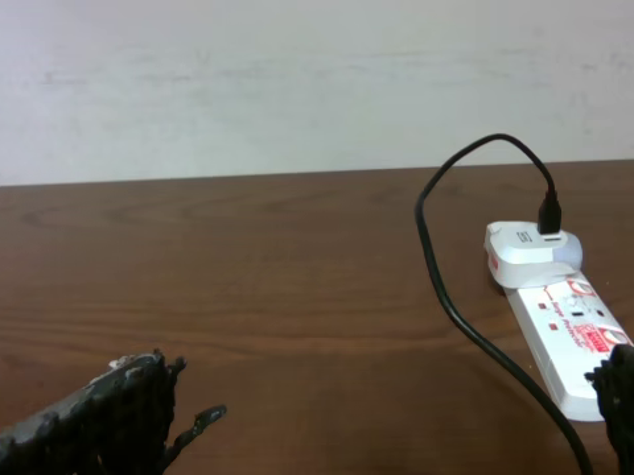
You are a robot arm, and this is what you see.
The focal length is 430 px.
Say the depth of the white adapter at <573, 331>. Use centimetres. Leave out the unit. 29.4
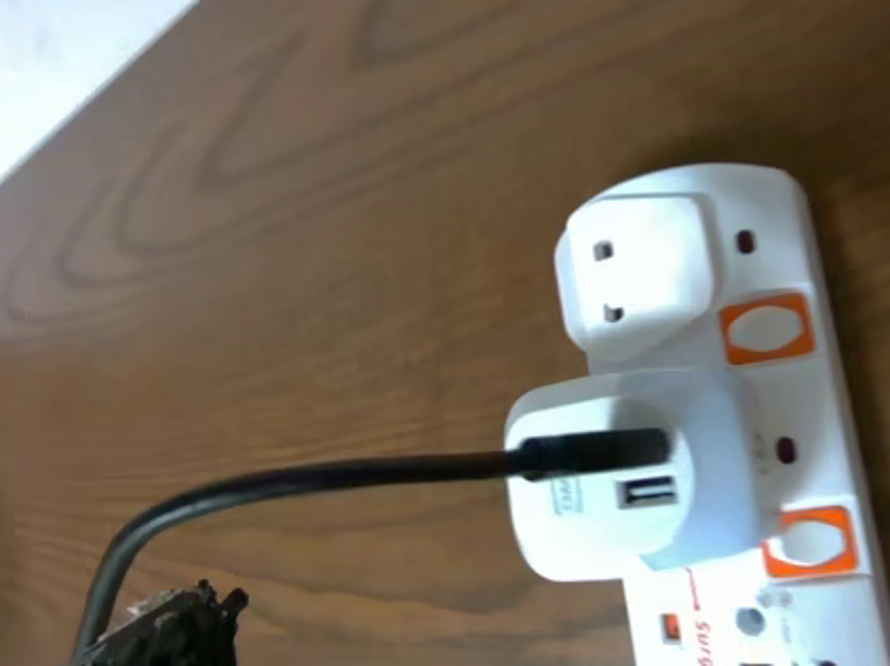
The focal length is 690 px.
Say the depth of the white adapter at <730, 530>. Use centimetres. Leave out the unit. 15.1
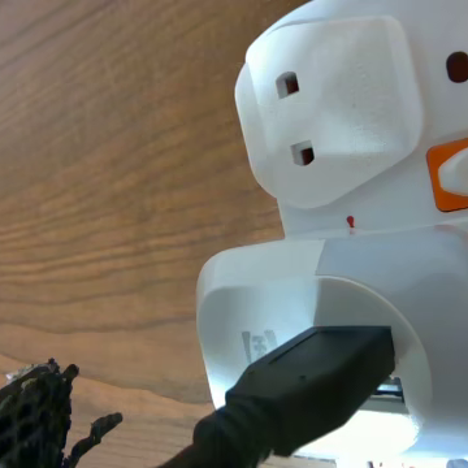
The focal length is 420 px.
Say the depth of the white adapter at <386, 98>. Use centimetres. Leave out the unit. 9.8
